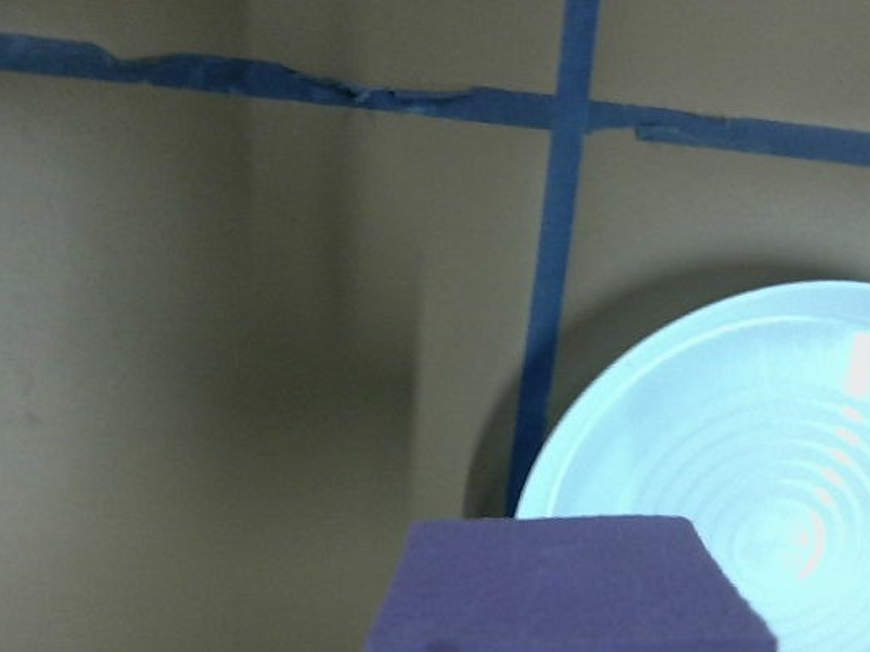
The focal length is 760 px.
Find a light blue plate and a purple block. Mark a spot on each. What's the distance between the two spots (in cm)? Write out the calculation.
Light blue plate: at (802, 515), depth ≈ 25.9 cm
Purple block: at (568, 625), depth ≈ 11.4 cm
Offset in the image plane ≈ 9.5 cm
Depth offset = 25.9 - 11.4 = 14.5 cm
Distance = √(offset in the image plane² + depth offset²) = √(9.5² + 14.5²) = 17.3 cm
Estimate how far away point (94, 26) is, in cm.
21.5
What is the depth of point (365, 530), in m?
0.255
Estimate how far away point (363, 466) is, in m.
0.250
